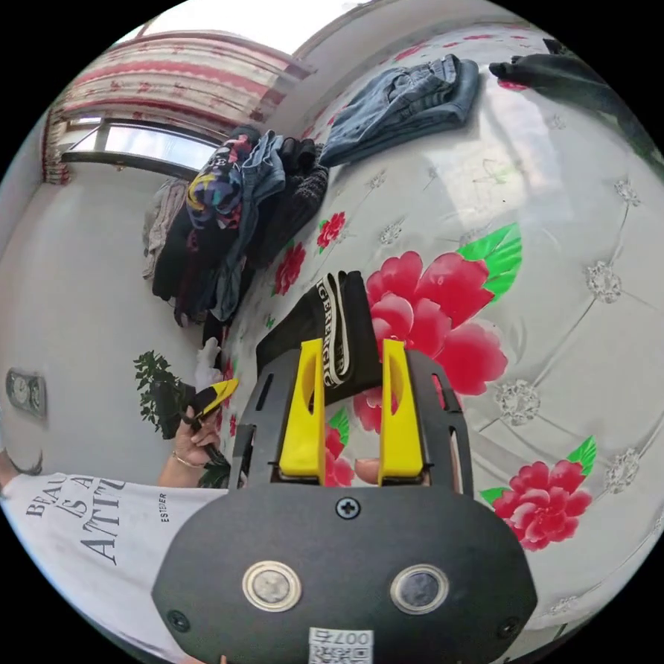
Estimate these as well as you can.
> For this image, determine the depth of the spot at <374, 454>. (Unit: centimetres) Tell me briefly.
19.4cm from the camera.
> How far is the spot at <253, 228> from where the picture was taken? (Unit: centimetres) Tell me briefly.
Somewhere near 48.1cm.
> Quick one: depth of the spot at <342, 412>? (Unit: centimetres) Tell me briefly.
Maybe 24.4cm.
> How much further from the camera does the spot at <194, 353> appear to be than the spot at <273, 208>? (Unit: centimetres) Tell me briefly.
Estimated 79.5cm.
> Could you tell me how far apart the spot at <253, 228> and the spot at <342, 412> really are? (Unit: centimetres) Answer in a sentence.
It's about 48.4cm.
